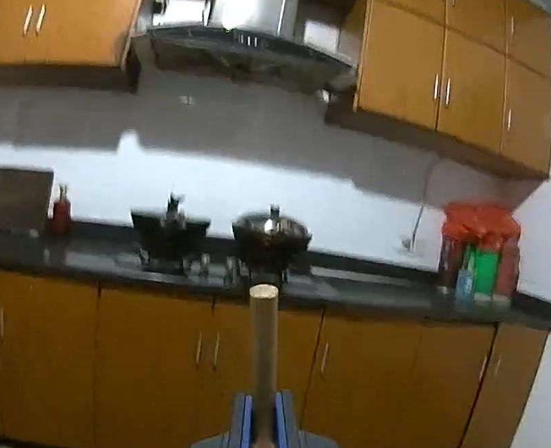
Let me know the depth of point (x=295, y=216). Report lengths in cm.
197.7 centimeters
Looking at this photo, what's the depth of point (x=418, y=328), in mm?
1503 millimeters
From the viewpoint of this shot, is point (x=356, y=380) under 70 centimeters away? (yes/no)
No
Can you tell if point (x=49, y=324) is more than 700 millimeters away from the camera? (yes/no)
Yes
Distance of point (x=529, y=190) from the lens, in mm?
1996 millimeters
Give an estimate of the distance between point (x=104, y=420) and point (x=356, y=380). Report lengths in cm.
94.1 centimeters
